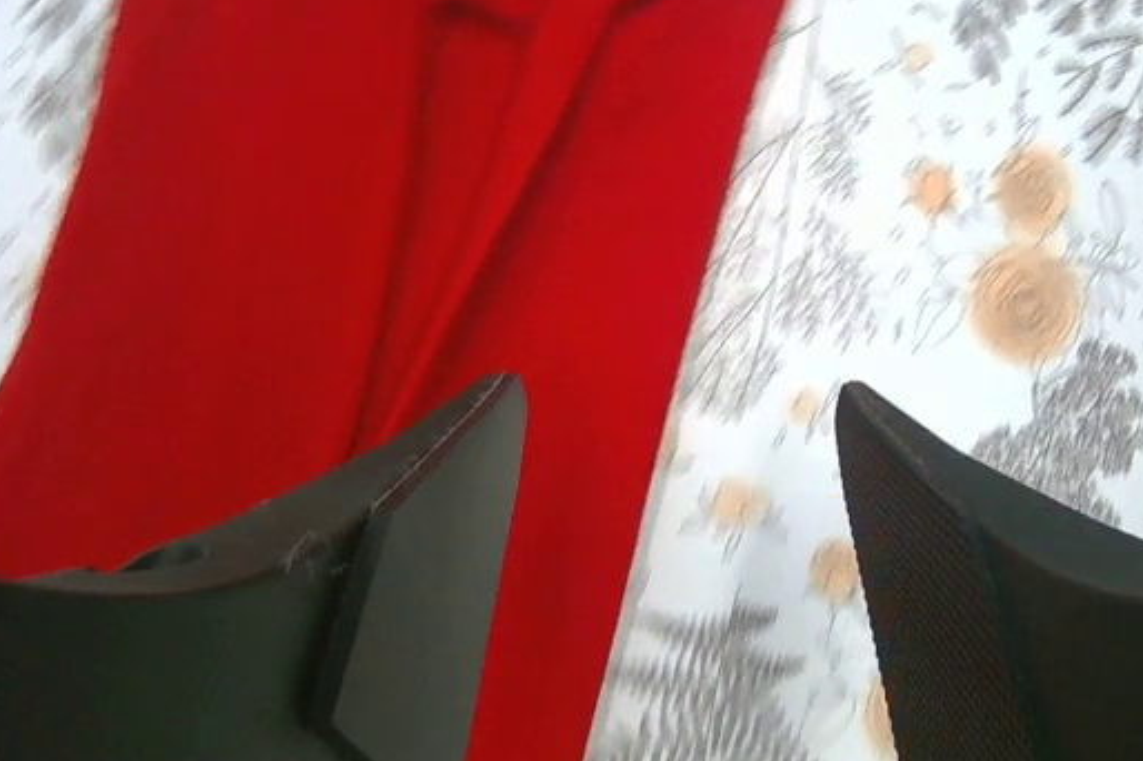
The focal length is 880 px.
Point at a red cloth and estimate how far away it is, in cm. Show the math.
Location: (448, 16)
Edge pixels: (93, 136), (695, 295)
Size in the image = sqrt((695 - 93)**2 + (295 - 136)**2) = 623 px
Actual size ~ 20.6 cm
Distance = focal length * actual size / size in the image = 880 * 20.6 / 623 = 29.1 cm
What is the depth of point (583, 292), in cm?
29.5
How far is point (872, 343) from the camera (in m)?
0.31
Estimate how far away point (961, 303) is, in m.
0.31
